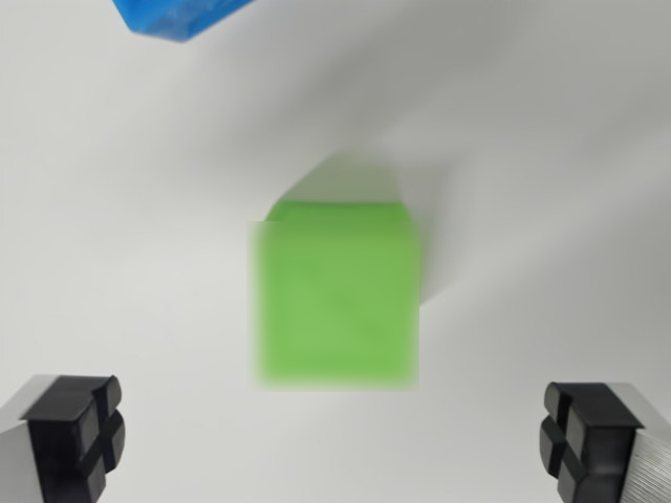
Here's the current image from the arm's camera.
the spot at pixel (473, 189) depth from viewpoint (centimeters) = 21.7
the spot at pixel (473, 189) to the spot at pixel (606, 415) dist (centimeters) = 13.1
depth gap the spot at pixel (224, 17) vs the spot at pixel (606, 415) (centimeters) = 9.7
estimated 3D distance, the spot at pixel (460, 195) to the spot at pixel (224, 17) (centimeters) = 11.3
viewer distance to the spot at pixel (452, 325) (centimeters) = 23.5
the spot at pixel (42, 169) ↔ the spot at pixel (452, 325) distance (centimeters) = 18.3
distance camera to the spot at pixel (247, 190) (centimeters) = 21.8
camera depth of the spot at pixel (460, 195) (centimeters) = 21.8
